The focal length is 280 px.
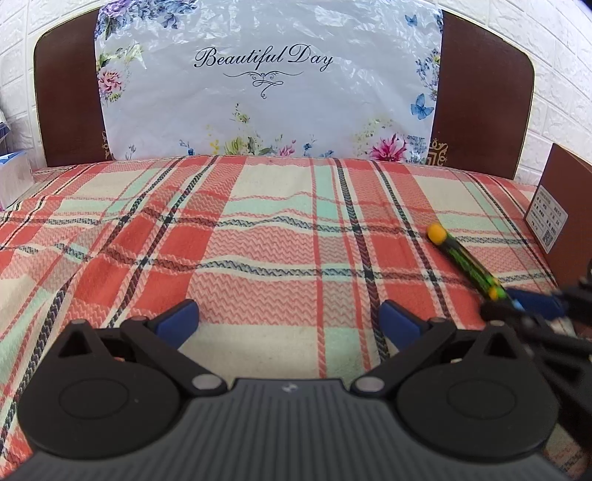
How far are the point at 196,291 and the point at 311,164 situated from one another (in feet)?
0.650

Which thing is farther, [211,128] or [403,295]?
[211,128]

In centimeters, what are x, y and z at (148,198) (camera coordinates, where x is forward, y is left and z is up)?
(22.1, 12.3, 3.7)

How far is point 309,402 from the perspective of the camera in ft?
0.181

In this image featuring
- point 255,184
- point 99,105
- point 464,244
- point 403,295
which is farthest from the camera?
point 99,105

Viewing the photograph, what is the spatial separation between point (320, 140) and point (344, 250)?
0.204m

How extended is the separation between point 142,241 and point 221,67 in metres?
0.233

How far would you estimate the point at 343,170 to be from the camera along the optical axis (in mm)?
286

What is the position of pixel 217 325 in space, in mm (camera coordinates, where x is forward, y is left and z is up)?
(130, 35, -42)

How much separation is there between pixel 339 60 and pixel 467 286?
0.916 ft

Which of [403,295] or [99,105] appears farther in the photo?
[99,105]

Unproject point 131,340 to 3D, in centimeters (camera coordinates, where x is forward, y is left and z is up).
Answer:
(7.2, 4.9, -3.1)

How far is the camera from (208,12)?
0.238 m

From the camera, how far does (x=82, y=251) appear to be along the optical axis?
0.526 ft

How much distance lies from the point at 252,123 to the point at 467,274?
287 mm

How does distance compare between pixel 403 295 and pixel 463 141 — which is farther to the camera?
pixel 463 141

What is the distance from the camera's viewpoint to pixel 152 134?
0.322 m

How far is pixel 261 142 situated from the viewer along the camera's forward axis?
0.335 m

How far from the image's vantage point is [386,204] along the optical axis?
0.751 ft

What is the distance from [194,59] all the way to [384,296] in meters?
0.326

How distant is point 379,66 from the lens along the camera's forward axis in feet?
0.908

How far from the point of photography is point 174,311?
0.350ft

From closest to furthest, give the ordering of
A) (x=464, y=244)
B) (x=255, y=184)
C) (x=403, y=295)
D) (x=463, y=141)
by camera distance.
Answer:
(x=403, y=295)
(x=464, y=244)
(x=255, y=184)
(x=463, y=141)
